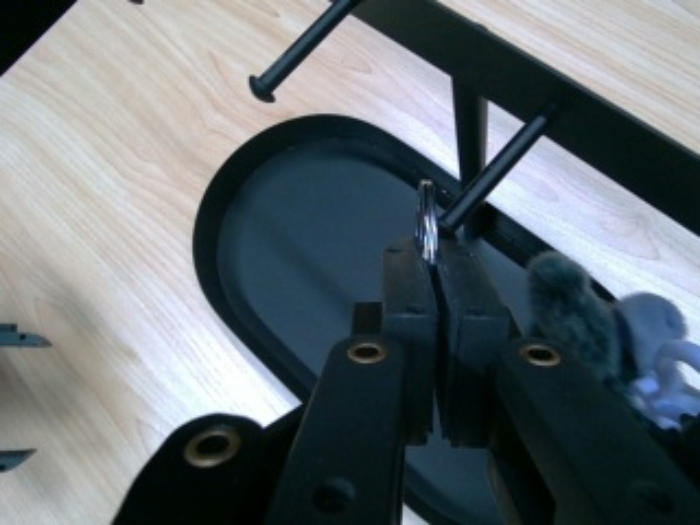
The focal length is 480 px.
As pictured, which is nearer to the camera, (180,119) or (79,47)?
(180,119)

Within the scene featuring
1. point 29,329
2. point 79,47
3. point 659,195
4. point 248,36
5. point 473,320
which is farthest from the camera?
point 79,47

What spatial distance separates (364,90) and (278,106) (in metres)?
0.065

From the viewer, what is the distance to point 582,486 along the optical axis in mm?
47

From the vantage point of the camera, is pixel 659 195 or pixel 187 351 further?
pixel 187 351

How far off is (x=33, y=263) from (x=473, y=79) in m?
0.369

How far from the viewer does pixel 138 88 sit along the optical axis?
39.4 cm

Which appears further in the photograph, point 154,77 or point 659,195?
point 154,77

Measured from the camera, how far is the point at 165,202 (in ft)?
1.175

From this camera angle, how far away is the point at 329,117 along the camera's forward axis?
0.997 ft

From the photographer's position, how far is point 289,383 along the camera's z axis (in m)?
0.291

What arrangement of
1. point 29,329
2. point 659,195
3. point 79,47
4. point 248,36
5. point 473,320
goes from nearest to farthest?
point 473,320 → point 659,195 → point 29,329 → point 248,36 → point 79,47

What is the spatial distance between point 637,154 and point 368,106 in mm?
260

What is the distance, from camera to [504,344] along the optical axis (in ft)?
0.244

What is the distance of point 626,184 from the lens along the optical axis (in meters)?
0.110

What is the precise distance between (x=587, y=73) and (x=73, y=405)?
0.411 meters

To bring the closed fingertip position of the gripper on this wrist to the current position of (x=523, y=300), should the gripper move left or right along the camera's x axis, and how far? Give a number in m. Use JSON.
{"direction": "right", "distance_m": 0.085}

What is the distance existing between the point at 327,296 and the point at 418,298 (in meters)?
0.224

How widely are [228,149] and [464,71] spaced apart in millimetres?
263

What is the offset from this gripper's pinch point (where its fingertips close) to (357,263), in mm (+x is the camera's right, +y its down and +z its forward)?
(-12, -6, 195)

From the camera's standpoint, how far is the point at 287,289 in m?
0.314

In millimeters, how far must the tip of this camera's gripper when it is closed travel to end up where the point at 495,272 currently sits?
186

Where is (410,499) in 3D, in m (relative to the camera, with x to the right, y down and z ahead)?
(0.033, 0.130, 0.258)

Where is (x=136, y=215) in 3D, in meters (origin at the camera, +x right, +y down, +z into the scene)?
(-0.156, -0.034, 0.361)

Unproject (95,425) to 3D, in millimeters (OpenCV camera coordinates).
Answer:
(-166, 107, 324)

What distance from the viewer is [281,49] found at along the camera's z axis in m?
0.371

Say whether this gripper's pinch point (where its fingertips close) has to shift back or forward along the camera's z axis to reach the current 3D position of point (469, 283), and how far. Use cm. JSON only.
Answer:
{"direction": "back", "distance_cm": 2.6}
